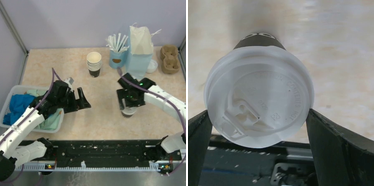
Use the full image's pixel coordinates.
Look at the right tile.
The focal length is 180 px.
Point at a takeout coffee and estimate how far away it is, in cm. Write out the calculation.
Pixel: (259, 101)
Edge pixels: (218, 131), (298, 58)
Size in pixels = sqrt((298 - 218)^2 + (131 - 58)^2) = 108 px
True size ≈ 8.1 cm
Distance = focal length * true size / size in pixels = 180 * 8.1 / 108 = 13.5 cm
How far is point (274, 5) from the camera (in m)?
0.210
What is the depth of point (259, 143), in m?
0.145
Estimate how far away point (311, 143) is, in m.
0.133
